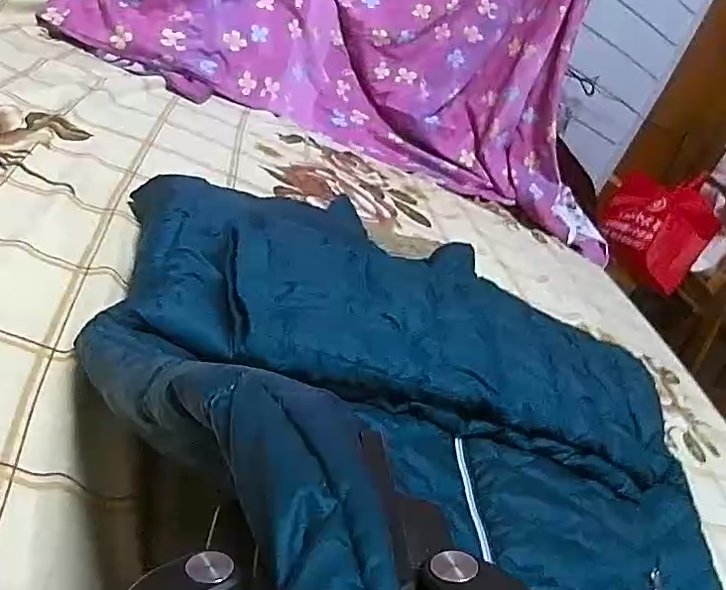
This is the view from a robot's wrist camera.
Between point <103, 260> and point <312, 62>, which is further from where the shot was taken?
1. point <312, 62>
2. point <103, 260>
-> 1. point <312, 62>
Could you estimate how far the teal padded jacket at pixel <412, 341> is from the camera?
1. 0.832 metres
2. 0.392 metres
-> 2. 0.392 metres
Camera-to-point <175, 19> range?
1. 3.131 metres
2. 0.904 metres
3. 1.682 metres
-> 2. 0.904 metres
Find which of point <10, 465> and point <295, 98> lies farther from the camera.
1. point <10, 465>
2. point <295, 98>
-> 2. point <295, 98>
Point <423, 304> and point <612, 237>: which is further from the camera?
1. point <423, 304>
2. point <612, 237>
-> 2. point <612, 237>
Estimate the true distance between point <423, 304> and the teal padded jacket at pixel <412, 341>.
1. 0.064 metres
2. 0.097 metres
3. 0.042 metres
-> 1. 0.064 metres
Taking depth into account, what's the distance between point <312, 62> and point <612, 237>?
1. 0.520 metres
2. 0.998 metres
3. 1.917 metres
-> 2. 0.998 metres
